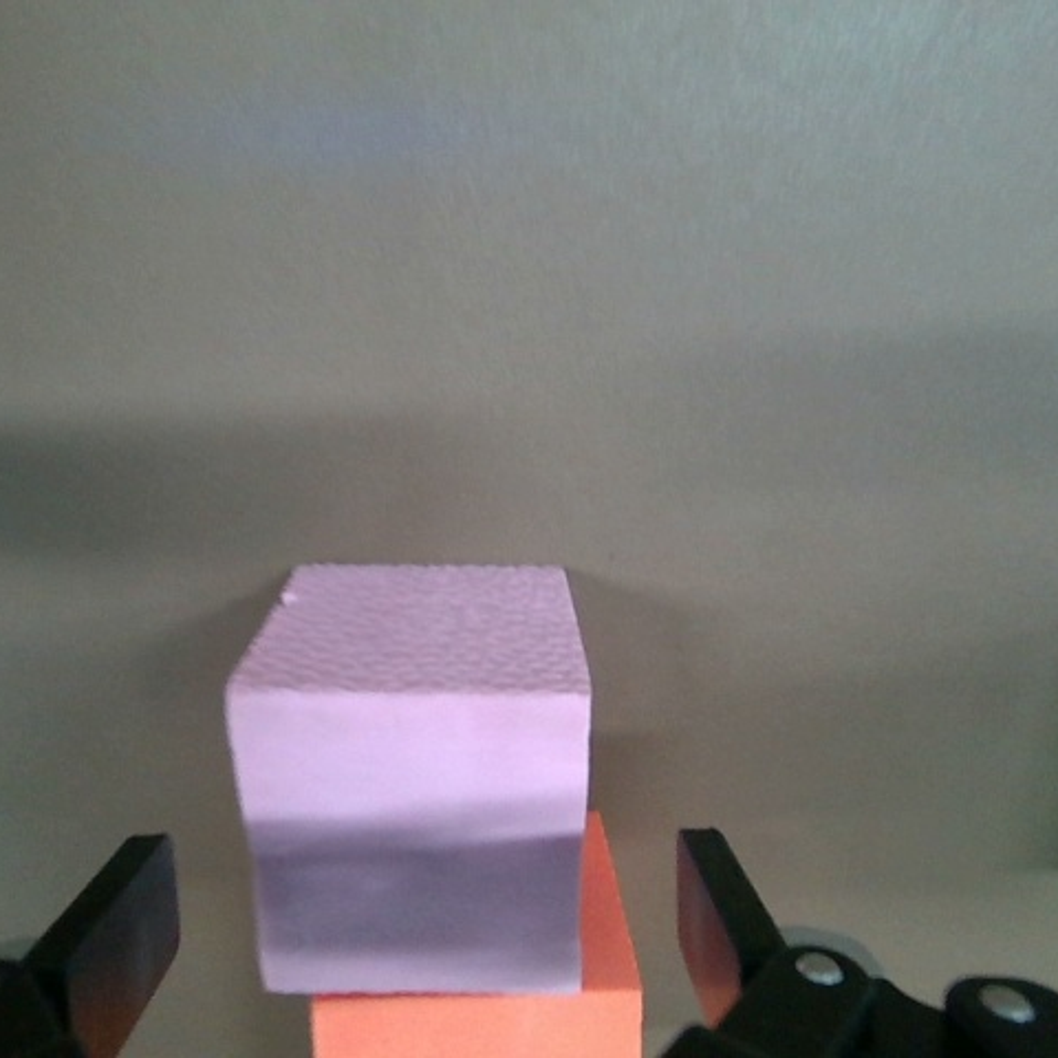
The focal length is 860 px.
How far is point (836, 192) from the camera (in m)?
0.168
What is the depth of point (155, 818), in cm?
21.2
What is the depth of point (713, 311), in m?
0.175
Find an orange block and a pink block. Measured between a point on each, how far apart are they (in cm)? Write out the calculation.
Orange block: at (477, 1003), depth ≈ 15.4 cm
Pink block: at (411, 772), depth ≈ 13.8 cm
Difference across the image ≈ 4.8 cm
Depth difference = 15.4 - 13.8 = 1.6 cm
Straight-line distance = sqrt(difference across the image^2 + depth difference^2) = sqrt(4.8^2 + 1.6^2) = 5.1 cm
